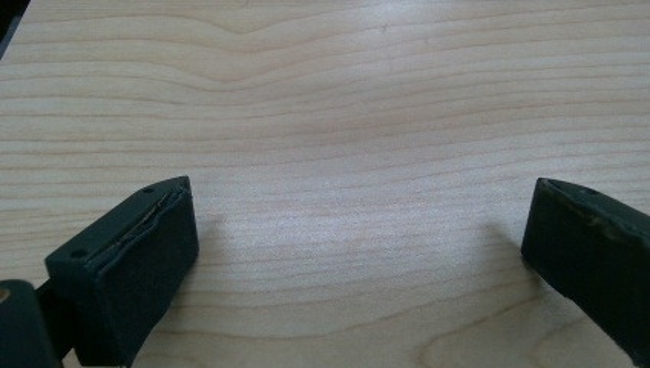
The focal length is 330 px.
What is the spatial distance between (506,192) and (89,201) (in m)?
0.16

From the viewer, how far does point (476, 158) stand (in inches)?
5.18

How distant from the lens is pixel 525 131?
0.14 meters

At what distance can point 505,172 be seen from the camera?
12.9cm

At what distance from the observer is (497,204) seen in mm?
124

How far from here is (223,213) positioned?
12.5 centimetres

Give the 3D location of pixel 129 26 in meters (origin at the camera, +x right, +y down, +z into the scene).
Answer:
(-0.098, -0.079, 0.165)

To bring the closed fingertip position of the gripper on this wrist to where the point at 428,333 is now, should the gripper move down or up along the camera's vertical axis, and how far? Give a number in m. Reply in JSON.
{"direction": "down", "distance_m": 0.041}

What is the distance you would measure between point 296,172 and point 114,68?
0.339 feet

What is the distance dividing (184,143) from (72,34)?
0.09 metres

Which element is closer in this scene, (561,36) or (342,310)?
(342,310)

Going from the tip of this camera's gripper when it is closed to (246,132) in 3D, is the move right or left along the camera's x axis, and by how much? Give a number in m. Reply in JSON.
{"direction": "left", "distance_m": 0.043}

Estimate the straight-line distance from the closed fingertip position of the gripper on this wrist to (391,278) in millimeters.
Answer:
28

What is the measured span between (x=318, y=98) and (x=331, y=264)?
7.1 cm

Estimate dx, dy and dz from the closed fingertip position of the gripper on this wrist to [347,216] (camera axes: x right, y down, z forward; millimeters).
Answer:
(-1, 5, 10)

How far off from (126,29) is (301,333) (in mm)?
165

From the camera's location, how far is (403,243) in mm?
119

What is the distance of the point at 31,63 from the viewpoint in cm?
15.7

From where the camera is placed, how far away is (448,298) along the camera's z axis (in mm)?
111

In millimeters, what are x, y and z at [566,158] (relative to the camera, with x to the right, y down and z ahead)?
(95, -10, 130)

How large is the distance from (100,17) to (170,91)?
66 mm

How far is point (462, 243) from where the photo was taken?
0.12 m

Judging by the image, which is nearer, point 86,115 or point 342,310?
point 342,310

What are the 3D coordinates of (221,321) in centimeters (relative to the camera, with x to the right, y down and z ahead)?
(-3.5, 4.6, 11.1)
